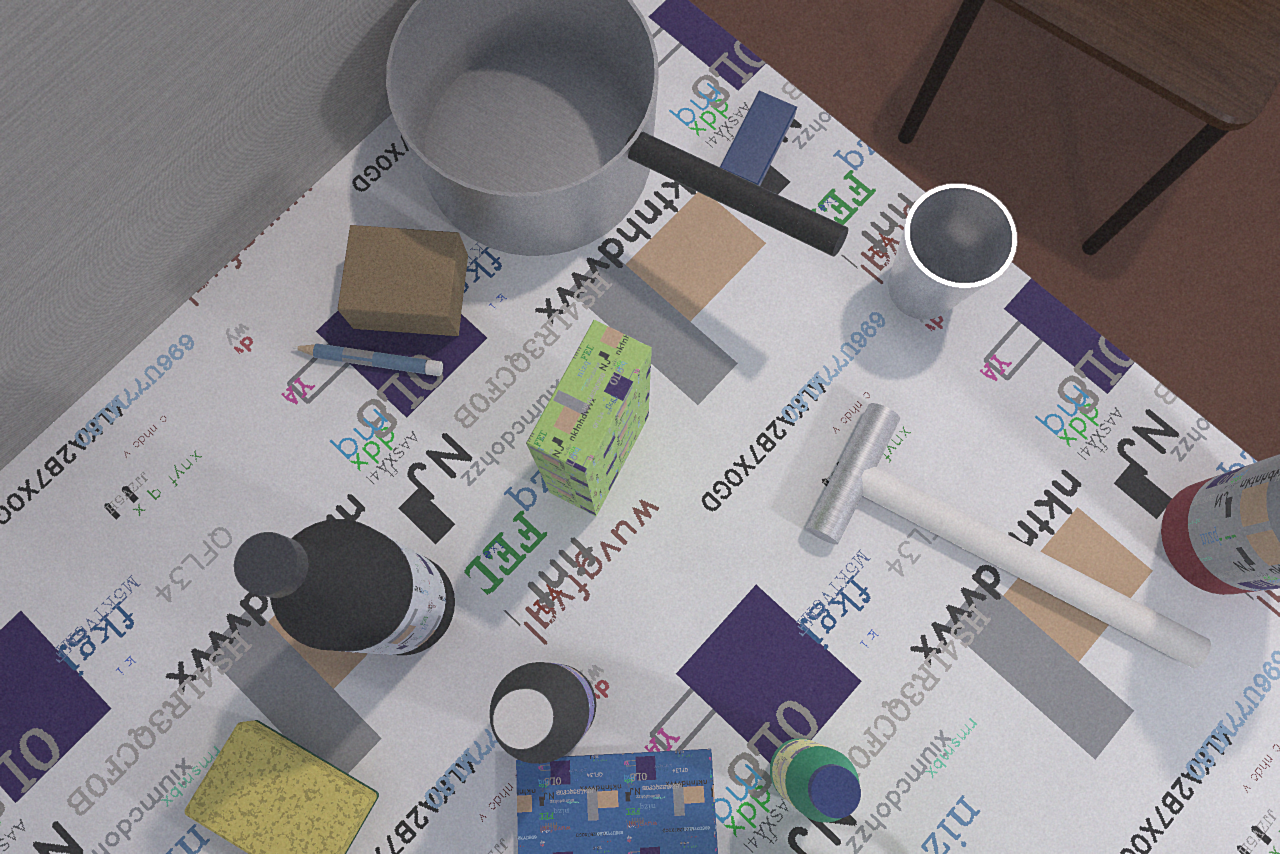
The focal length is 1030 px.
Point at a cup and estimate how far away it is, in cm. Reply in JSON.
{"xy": [950, 249], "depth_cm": 82.2}
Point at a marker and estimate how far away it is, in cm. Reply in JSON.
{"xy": [372, 359], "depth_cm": 81.5}
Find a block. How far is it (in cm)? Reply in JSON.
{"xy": [759, 137], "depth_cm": 85.2}
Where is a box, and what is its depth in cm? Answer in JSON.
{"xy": [593, 417], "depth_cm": 63.0}
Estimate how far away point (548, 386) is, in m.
0.822
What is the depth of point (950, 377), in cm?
82.4
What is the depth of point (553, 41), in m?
0.879
